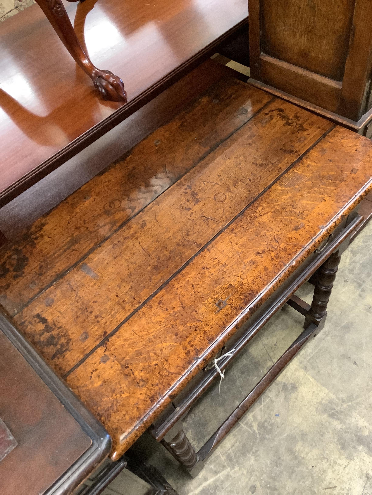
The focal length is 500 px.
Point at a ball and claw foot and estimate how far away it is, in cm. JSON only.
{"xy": [110, 86], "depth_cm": 112.6}
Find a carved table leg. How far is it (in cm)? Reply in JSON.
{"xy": [322, 291], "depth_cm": 129.1}
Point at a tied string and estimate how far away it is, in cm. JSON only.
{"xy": [217, 368], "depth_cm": 96.5}
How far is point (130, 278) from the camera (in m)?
0.957
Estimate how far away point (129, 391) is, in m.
0.854
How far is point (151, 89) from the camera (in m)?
1.150
